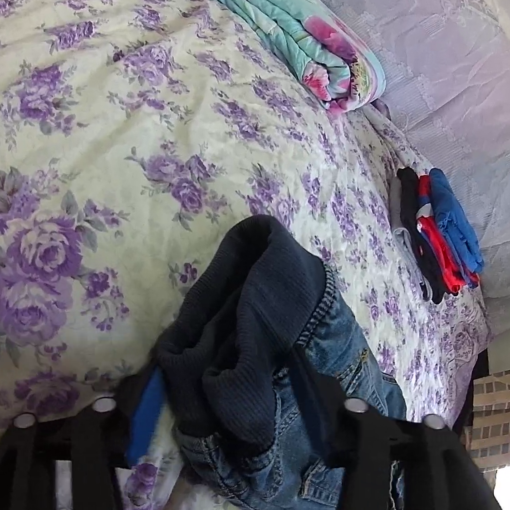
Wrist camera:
8 cm of clearance, enough for the ribbed waistband?
Answer:
yes
